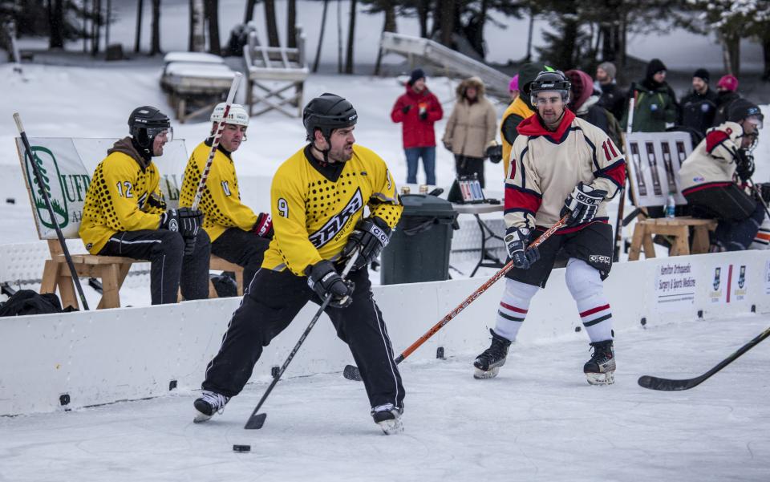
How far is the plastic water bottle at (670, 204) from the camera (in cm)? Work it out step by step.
Edges: (670, 194), (670, 217)
Real span ≈ 19.6 cm
Apparent span = 217 - 194 = 23 px
Focal length ≈ 2190 px
Depth = focal length · real span / apparent span = 2190 · 19.6 / 23 = 1866.3 cm
